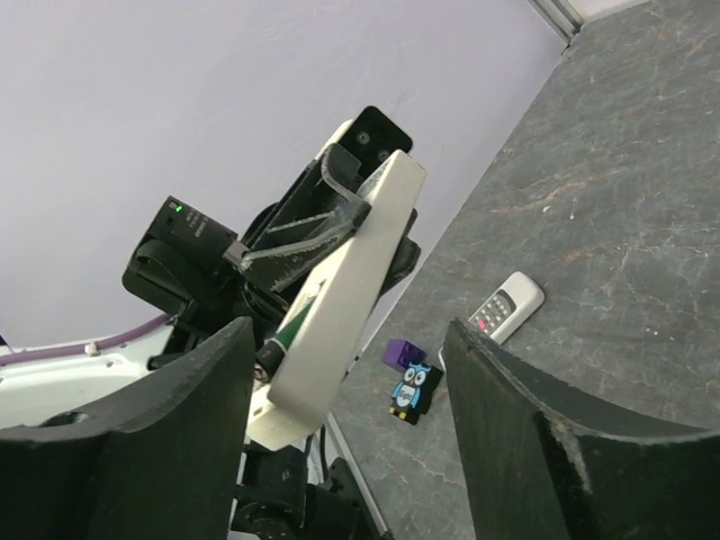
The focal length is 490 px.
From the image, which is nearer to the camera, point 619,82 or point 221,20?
point 619,82

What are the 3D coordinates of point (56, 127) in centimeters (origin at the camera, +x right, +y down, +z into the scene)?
(-40.0, -18.8, 63.3)

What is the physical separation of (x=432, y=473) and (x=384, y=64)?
0.577 metres

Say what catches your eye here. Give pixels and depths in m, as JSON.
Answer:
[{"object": "slim dark-green battery", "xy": [288, 326], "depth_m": 0.166}]

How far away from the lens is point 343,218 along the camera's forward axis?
0.191 metres

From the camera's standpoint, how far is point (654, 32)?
0.584m

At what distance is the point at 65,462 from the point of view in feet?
0.162

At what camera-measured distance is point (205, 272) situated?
32.0 cm

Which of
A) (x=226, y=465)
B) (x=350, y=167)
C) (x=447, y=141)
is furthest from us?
(x=447, y=141)

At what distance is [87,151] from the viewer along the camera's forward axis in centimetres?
64.9

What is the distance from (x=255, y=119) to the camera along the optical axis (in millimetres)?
704

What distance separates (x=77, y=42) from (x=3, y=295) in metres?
0.353

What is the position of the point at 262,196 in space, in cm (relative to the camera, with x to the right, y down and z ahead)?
(-14.6, -11.1, 73.0)

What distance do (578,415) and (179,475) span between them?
6.6 centimetres

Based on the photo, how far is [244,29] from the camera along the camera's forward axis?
2.210ft

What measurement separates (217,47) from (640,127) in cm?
54.1

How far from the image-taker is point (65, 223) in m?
0.660

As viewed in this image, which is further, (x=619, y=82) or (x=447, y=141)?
(x=447, y=141)
